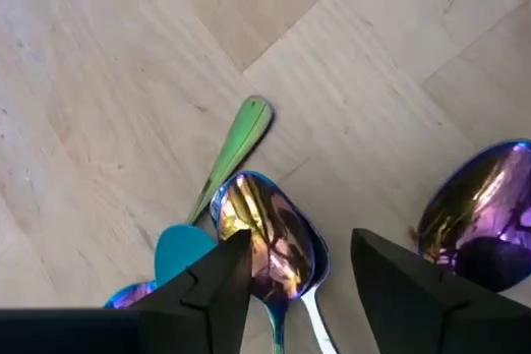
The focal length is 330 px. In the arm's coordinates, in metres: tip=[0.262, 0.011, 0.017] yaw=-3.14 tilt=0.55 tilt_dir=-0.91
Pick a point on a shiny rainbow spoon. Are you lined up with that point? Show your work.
Shiny rainbow spoon: at (270, 242)
Going straight down, the gripper lands at: (304, 239)
Offset right in the picture ~ -0.011 m
Offset up in the picture ~ -0.001 m
Picture right, in the arm's axes = (cos(yaw), sin(yaw)) = (cos(-3.14), sin(-3.14)) = (-1.000, -0.002)
Picture up, in the arm's axes = (-sin(yaw), cos(yaw)) = (0.002, -1.000)
Move = offset right * picture right + offset up * picture up = -0.011 * (-1.000, -0.002) + (-0.001) * (0.002, -1.000) = (0.011, 0.001) m
New position = tip + move = (0.262, 0.011) + (0.011, 0.001) = (0.273, 0.012) m
Length of the move = sqrt(0.011**2 + 0.001**2) = 0.011 m
Lined up (within 0.02 m)? 0.011 < 0.02, so yes
